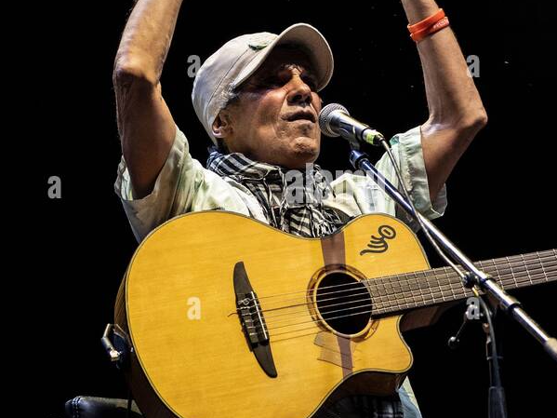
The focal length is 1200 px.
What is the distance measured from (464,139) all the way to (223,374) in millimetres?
1054

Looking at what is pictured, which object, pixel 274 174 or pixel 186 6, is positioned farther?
pixel 186 6

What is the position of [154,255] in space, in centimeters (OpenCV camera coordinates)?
(-29, 11, 282)

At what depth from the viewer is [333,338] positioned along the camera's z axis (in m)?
2.85

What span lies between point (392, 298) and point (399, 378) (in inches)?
7.6

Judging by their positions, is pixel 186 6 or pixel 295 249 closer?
pixel 295 249

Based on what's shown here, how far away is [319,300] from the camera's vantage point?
2905 mm

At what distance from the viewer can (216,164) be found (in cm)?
332

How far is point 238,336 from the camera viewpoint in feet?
9.15

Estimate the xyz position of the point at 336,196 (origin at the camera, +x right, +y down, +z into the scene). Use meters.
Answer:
(0.16, -0.03, 3.33)

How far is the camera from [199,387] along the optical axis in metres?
2.70

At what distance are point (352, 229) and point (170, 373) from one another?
0.64m

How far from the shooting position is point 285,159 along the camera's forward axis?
3.25m

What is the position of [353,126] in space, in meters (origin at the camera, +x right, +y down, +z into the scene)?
(0.19, -0.21, 3.01)

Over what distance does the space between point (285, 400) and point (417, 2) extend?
4.09ft

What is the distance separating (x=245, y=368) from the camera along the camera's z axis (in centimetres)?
276

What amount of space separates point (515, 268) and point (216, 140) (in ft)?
3.14

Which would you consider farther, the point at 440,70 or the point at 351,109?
the point at 351,109

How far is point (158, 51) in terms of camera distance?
9.63 feet

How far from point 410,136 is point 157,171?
0.77 m

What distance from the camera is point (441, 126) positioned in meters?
3.35
